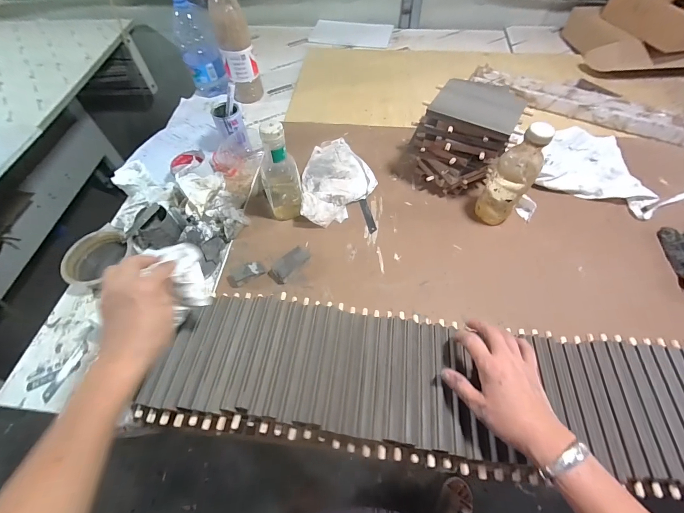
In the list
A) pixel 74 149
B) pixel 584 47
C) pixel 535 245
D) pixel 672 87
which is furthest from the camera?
pixel 74 149

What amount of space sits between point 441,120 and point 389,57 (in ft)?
2.119

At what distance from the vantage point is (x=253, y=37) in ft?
3.775

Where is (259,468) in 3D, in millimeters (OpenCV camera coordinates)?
(-295, 757, 1128)

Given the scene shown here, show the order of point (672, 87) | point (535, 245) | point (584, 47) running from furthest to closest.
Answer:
point (584, 47) > point (672, 87) > point (535, 245)

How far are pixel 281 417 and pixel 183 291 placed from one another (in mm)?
197

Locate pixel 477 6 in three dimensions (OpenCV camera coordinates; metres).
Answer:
(0.493, -0.910, 1.152)

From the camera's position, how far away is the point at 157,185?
0.735 metres

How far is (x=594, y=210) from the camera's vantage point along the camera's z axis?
66.7cm

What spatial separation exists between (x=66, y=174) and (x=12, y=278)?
511mm

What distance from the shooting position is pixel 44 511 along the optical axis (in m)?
0.244

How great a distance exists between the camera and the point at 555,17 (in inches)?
44.98

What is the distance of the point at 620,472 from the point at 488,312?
26.2 centimetres

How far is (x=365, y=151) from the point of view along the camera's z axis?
811 millimetres

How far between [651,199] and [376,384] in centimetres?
71.5

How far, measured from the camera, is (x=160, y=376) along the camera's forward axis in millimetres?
412

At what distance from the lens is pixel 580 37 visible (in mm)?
1091

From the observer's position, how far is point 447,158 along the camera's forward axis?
0.638 meters

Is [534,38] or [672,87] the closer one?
[672,87]

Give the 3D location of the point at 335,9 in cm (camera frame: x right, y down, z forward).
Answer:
(-2.5, -92.6, 118.5)

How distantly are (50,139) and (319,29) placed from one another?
1.226 meters

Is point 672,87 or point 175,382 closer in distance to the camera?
point 175,382

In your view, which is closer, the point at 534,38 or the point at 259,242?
the point at 259,242
